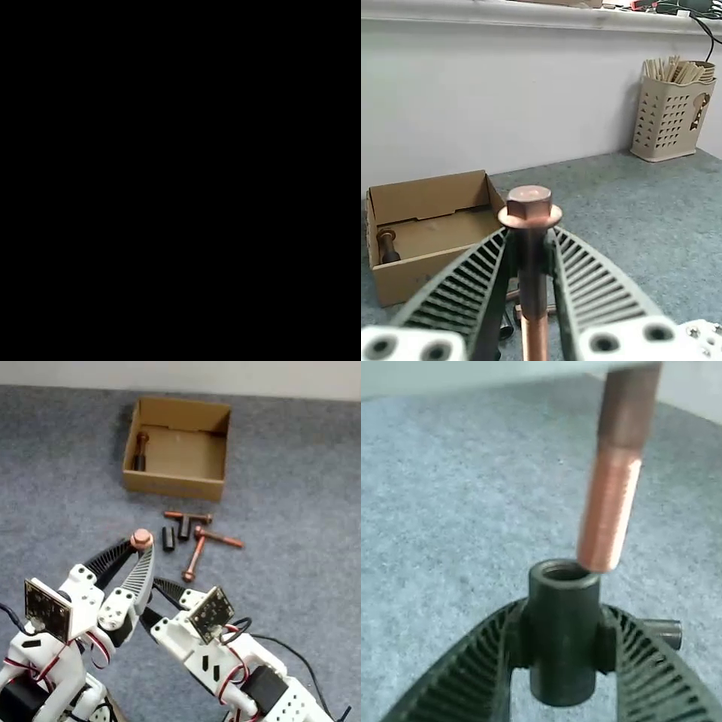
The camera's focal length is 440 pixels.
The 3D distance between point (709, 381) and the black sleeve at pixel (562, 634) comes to 50.9 centimeters.
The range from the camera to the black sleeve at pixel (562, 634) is 10.6 centimeters.
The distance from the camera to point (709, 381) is 51.8 centimeters.
